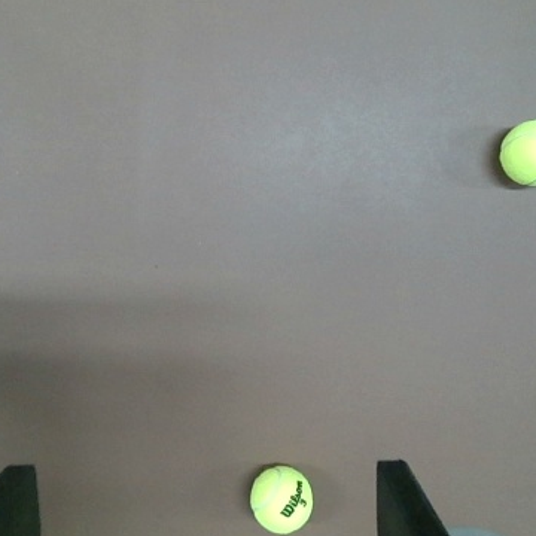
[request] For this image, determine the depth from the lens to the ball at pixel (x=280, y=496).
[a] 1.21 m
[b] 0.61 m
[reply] b
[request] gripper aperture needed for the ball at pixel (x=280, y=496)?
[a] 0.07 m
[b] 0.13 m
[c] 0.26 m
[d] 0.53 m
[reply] a
